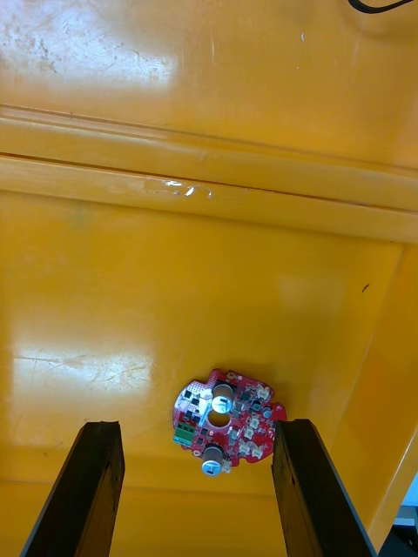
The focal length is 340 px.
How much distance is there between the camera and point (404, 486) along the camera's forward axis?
22.9 cm

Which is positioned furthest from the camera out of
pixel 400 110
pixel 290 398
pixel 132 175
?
pixel 290 398

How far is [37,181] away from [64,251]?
0.272 feet

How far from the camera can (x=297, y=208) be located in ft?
0.525

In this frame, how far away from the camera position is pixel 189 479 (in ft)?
1.010

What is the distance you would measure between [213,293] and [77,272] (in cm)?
9.5

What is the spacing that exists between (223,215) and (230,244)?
0.235ft

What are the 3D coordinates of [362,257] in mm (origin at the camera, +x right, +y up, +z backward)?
(113, 9, -238)

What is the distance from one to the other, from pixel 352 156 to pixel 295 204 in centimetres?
8.7

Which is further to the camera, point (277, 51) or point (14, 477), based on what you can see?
point (14, 477)

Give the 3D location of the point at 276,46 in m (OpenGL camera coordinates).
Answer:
(0.043, 0.127, -0.192)

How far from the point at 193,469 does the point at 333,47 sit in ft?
1.101

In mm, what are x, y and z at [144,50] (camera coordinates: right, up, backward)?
(-32, 123, -190)

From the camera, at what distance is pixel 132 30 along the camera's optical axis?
7.34 inches

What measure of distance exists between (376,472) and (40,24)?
0.355 metres

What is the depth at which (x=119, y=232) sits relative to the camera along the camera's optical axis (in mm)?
225

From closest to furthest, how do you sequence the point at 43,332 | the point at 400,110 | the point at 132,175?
the point at 132,175
the point at 400,110
the point at 43,332

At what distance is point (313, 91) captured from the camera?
0.201 m

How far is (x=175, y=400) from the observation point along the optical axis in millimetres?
276

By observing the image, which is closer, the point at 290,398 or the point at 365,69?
the point at 365,69

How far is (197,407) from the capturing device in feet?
0.889

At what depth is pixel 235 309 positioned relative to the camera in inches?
9.79

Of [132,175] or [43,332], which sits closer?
[132,175]
